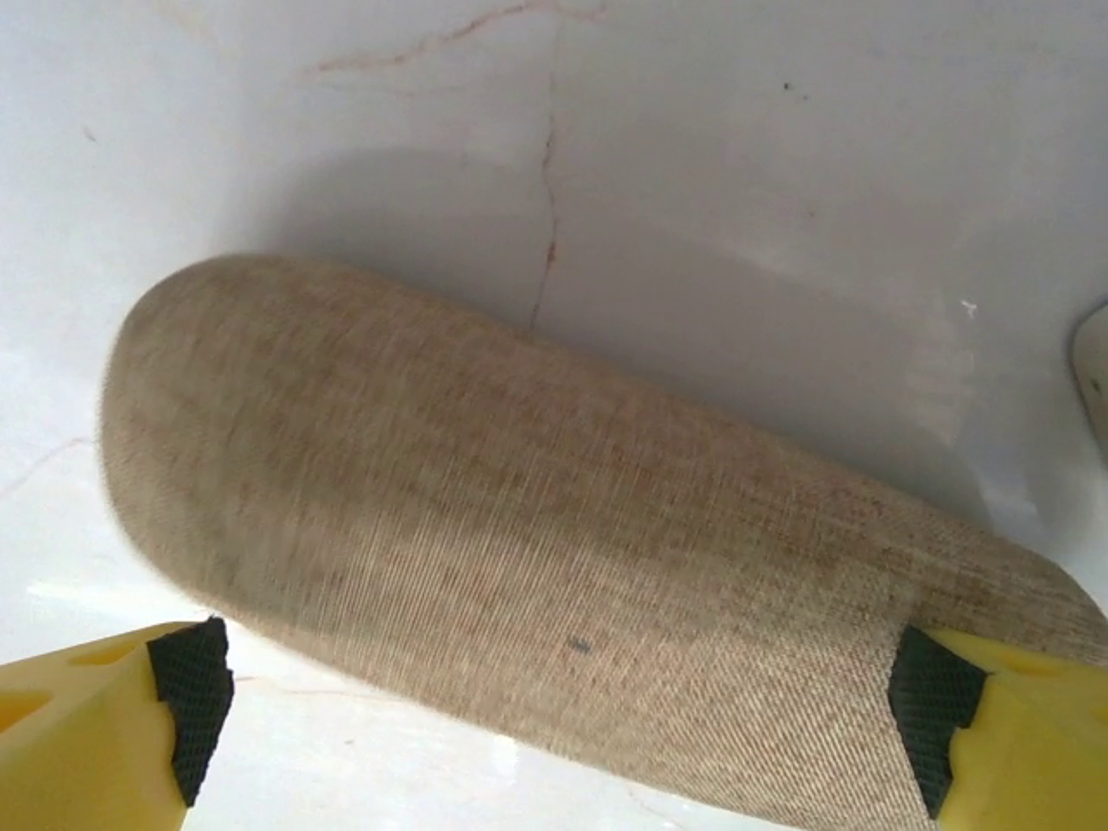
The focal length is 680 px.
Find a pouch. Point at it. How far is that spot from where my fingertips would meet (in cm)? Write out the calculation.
Where the fingertips would meet: at (560, 658), depth ~ 9.4 cm
Pouch: at (520, 554), depth ~ 9.7 cm
Forward = object depth - fingertip depth = 9.7 - 9.4 = 0.3 cm
Right of the fingertips ~ -0.6 cm
Down from the fingertips ~ -1.4 cm
Total distance = sqrt(forward**2 + right**2 + down**2) = sqrt(0.3**2 + (-0.6)**2 + (-1.4)**2) = 1.6 cm
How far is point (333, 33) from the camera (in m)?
0.10
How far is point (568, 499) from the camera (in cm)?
9.7
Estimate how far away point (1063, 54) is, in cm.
9.0
